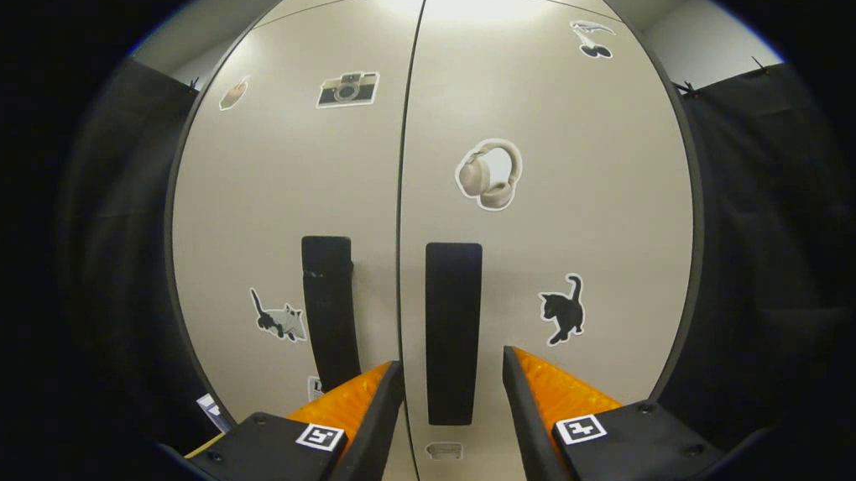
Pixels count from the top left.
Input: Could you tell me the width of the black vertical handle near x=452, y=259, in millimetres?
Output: 31mm
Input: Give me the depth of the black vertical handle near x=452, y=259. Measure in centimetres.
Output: 14.8cm
